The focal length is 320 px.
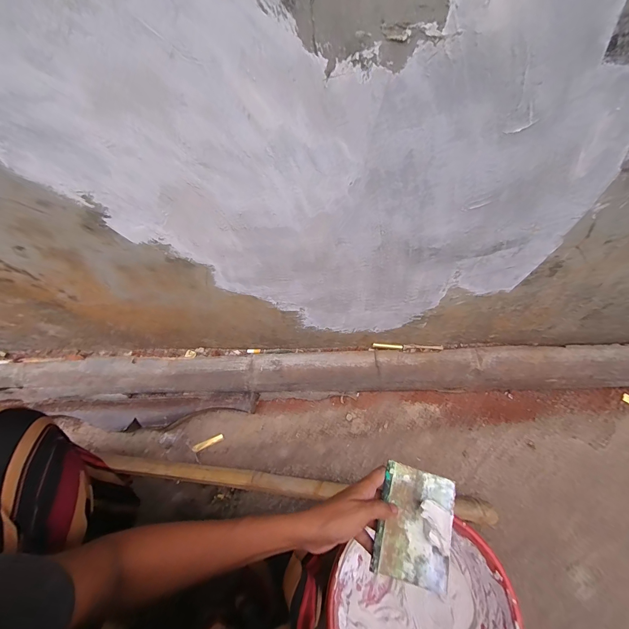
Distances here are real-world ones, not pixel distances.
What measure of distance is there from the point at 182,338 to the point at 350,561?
1.582 feet

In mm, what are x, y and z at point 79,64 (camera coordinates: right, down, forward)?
(-156, -166, 214)

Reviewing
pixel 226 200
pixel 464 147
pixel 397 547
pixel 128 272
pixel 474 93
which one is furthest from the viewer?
pixel 128 272

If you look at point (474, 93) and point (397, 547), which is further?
point (397, 547)

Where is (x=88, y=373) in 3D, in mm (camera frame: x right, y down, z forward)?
(-443, 116, 634)

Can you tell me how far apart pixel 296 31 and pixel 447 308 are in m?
0.420

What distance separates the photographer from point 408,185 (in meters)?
0.301

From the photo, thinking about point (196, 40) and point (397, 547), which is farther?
point (397, 547)

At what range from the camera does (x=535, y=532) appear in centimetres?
55.7

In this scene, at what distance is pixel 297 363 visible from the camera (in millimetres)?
625

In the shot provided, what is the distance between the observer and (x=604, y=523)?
557mm

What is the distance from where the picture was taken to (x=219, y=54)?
0.210 m

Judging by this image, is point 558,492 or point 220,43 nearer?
point 220,43

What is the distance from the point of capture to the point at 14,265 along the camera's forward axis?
40.2 cm

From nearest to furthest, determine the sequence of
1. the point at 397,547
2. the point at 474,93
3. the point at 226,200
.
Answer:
the point at 474,93
the point at 226,200
the point at 397,547

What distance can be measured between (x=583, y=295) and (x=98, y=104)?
634 mm

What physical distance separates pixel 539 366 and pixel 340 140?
0.582 m

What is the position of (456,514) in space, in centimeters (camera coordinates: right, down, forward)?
(23.0, 32.3, 52.2)

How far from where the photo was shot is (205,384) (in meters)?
0.636

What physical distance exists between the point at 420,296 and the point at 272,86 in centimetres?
34.6

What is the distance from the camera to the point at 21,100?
234 mm

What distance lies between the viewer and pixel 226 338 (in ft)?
2.033

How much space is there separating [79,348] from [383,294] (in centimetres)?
61.6
